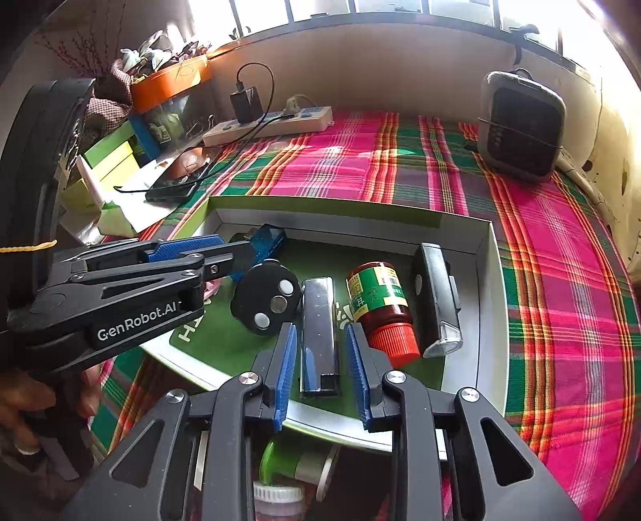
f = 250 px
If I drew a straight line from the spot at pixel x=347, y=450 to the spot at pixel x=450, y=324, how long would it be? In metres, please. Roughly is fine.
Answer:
0.09 metres.
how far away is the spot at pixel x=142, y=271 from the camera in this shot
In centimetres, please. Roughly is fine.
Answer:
9 centimetres.
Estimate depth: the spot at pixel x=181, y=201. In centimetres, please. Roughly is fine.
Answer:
28 centimetres.
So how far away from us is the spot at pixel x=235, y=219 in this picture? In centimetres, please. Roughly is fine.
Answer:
22 centimetres.
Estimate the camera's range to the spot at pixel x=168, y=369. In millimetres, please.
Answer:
147 millimetres.
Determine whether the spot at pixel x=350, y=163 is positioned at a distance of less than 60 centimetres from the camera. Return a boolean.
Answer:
True
